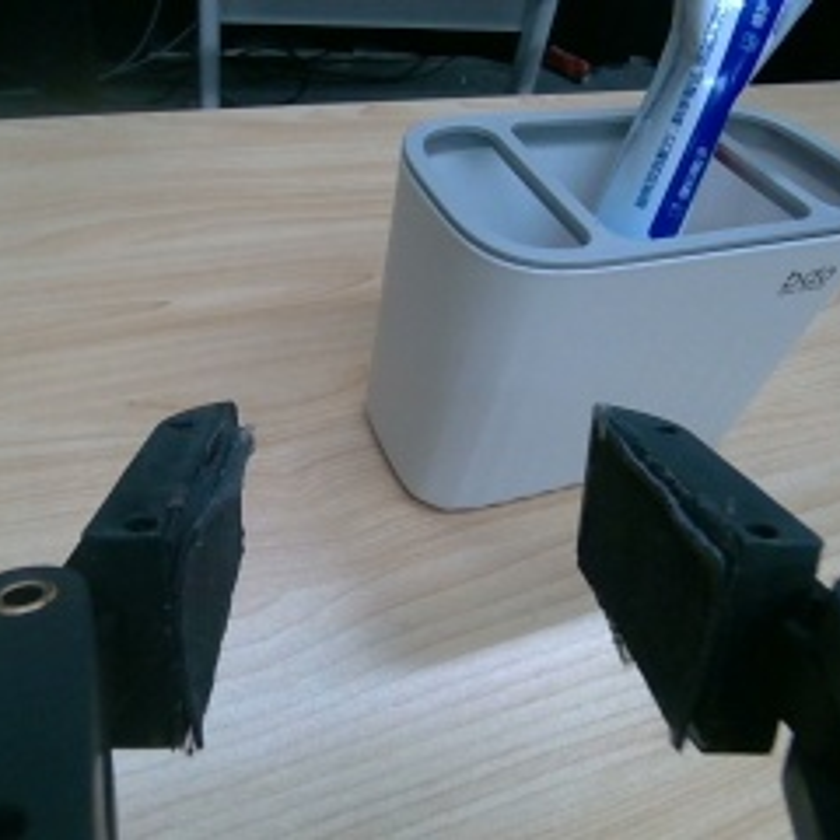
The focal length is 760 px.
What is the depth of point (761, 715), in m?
0.074
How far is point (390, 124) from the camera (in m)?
0.473
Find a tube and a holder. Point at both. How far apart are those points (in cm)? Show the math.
Tube: pixel (701, 106), depth ~ 21.7 cm
Holder: pixel (596, 316), depth ~ 20.8 cm
Gap in the image plane ~ 7.0 cm
Depth gap = 21.7 - 20.8 = 0.9 cm
Distance = sqrt(gap in the image plane**2 + depth gap**2) = sqrt(7.0**2 + 0.9**2) = 7.1 cm
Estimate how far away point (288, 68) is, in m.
2.000
